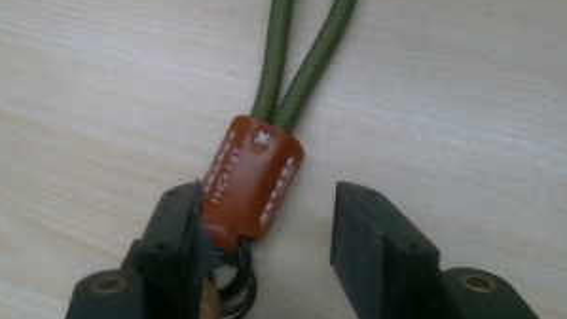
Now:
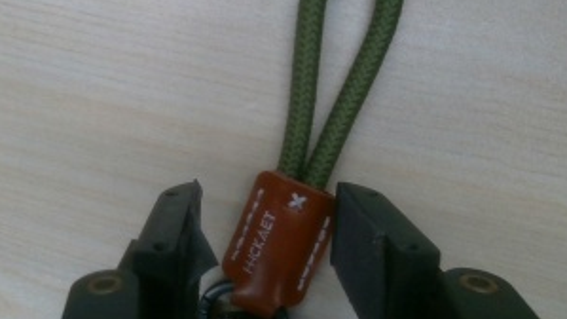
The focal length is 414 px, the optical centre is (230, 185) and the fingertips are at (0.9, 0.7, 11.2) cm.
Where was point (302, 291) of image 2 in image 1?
[265, 225]
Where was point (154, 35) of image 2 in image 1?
[151, 16]
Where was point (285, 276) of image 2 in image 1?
[249, 208]
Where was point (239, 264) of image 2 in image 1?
[209, 198]
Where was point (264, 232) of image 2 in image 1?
[232, 165]
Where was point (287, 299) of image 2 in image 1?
[250, 230]
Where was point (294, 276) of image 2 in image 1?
[258, 208]
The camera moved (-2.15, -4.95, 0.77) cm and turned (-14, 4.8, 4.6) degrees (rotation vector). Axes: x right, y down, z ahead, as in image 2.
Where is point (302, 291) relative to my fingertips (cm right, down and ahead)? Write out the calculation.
In image 1: (265, 225)
Lens distortion: small
Corrected for the turn = (265, 225) rotated by (14, -4.8, -4.6) degrees = (229, 122)
Parallax in y = 122 - 291 = -169 px
Pixels from centre = 122 - 185 = -63 px
Depth = (focal length · move down - pixels from centre · move ahead) / parallax = (414 · (-4.95) - (-63) · 0.77) / (-169) = (-2049.3 - (-48.51)) / (-169) = -2000.79 / (-169) = 11.8 cm
Right of the camera = (x - centre x) · depth / focal length = (302 - 230) · 11.8 / 414 = 2.1 cm
Down from the camera = (y - centre y) · depth / focal length = (291 - 185) · 11.8 / 414 = 3.0 cm
From the fingertips = (right, down, depth) - fingertips = (2.1, 3.0, 11.8) - (0.9, 0.7, 11.2) = (1.2, 2.3, 0.6) cm
Would closing now pinch that exact spot? no
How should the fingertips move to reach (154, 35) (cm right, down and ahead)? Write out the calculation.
In image 1: (151, 16)
Lens distortion: small
Corrected for the turn = (151, 16) rotated by (14, -4.8, -4.6) degrees = (79, -114)
Parallax in y = -114 - 35 = -149 px
Pixels from centre = -114 - 185 = -299 px
Depth = (focal length · move down - pixels from centre · move ahead) / parallax = (414 · (-4.95) - (-299) · 0.77) / (-149) = (-2049.3 - (-230.23)) / (-149) = -1819.07 / (-149) = 12.2 cm
Right of the camera = (x - centre x) · depth / focal length = (154 - 230) · 12.2 / 414 = -2.2 cm
Down from the camera = (y - centre y) · depth / focal length = (35 - 185) · 12.2 / 414 = -4.4 cm
From the fingertips = (right, down, depth) - fingertips = (-2.2, -4.4, 12.2) - (0.9, 0.7, 11.2) = (-3.1, -5.1, 1.0) cm
Would closing now pinch that exact spot? no
